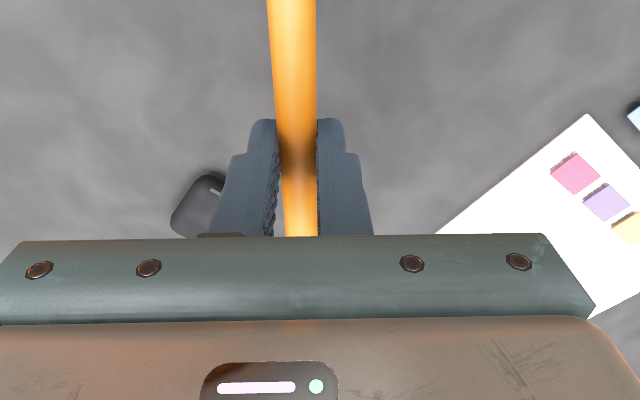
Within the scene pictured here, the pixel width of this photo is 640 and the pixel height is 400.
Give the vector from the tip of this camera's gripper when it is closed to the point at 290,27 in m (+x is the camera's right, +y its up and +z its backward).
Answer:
(0.000, 0.028, 0.043)

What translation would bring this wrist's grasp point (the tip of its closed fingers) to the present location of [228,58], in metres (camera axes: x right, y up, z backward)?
(-0.046, 0.060, -0.067)

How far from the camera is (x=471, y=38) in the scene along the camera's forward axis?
0.735ft

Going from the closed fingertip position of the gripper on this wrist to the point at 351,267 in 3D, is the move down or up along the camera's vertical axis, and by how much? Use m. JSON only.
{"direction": "down", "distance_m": 0.039}

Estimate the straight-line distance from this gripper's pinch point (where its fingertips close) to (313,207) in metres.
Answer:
0.03

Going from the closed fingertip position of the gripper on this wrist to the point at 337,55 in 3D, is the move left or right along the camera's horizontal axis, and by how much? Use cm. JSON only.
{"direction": "right", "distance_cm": 2.0}

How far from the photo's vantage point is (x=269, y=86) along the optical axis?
24.0 cm

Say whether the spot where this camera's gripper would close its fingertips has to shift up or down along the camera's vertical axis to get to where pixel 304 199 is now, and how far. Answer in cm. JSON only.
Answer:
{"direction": "down", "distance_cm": 2.6}

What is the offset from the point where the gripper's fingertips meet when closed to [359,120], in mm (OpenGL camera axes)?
(36, 28, -93)

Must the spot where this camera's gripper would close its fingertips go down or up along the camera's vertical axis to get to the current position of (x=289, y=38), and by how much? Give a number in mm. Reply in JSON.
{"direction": "up", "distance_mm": 26}

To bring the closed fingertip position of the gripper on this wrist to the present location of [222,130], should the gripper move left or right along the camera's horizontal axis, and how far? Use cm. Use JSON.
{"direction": "left", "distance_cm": 5.8}

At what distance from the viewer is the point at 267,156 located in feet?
0.43

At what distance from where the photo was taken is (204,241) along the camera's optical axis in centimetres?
7.8

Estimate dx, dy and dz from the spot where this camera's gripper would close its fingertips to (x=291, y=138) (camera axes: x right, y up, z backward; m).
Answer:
(-0.002, -0.003, 0.019)

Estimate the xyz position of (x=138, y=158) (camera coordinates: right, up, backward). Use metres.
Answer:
(-0.130, 0.030, -0.270)

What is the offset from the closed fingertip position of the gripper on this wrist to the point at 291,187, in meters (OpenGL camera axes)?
(-0.003, -0.021, 0.004)

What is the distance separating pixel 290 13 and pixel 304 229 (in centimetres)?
9.0

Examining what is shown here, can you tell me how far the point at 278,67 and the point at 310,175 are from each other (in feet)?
0.15

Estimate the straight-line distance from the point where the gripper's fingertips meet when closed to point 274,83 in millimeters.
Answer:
32
